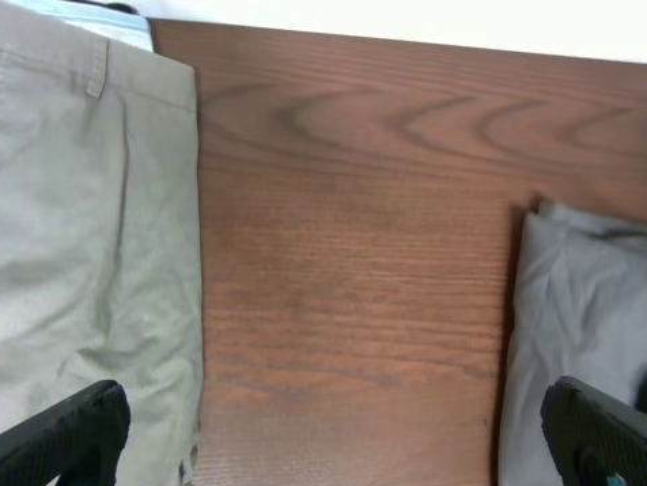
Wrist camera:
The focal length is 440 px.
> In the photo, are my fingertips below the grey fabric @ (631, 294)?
yep
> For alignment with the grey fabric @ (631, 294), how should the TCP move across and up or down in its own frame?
28 centimetres right, then 16 centimetres down
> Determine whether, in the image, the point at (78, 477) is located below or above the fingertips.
below
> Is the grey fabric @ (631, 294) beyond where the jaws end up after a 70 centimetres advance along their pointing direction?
nope
